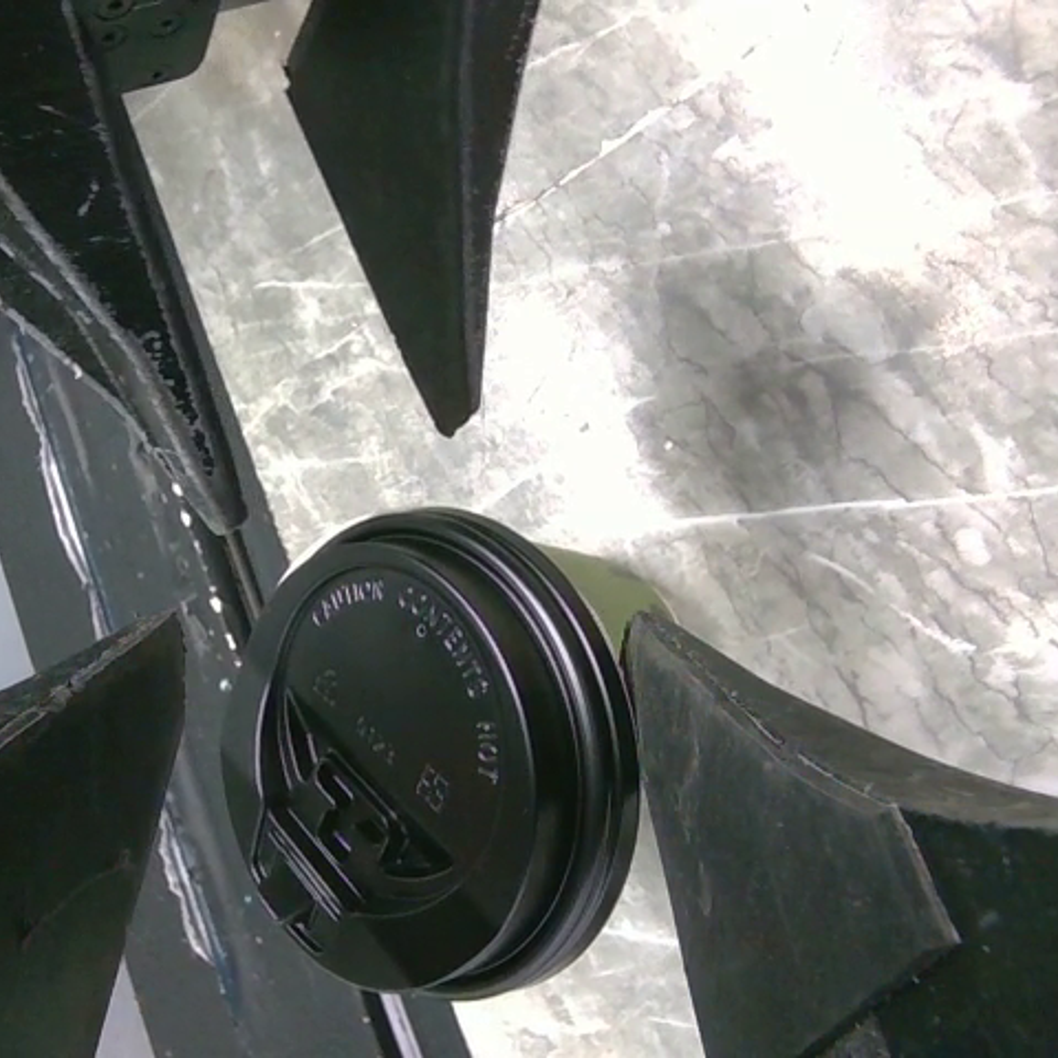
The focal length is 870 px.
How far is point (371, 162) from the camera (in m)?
0.153
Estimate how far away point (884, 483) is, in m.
0.231
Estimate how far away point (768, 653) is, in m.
0.246
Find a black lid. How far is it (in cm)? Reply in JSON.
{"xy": [430, 770], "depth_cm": 15.2}
